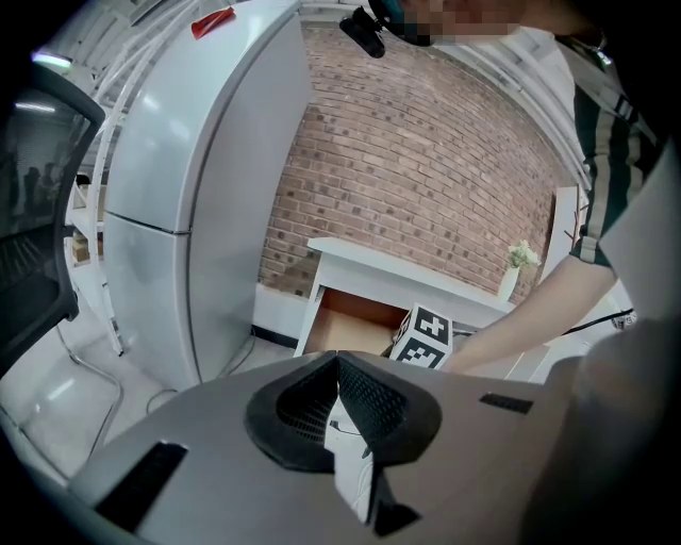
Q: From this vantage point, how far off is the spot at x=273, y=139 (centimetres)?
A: 52.2 centimeters.
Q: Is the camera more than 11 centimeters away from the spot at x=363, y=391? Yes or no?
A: No.
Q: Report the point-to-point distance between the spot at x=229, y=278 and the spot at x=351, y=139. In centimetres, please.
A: 91.9 centimeters.
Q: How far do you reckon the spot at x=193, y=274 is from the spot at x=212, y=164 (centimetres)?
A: 30.2 centimeters.
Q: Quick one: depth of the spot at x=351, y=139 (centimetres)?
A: 73.4 centimeters.
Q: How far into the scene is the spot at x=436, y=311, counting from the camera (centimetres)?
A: 33.9 centimeters.
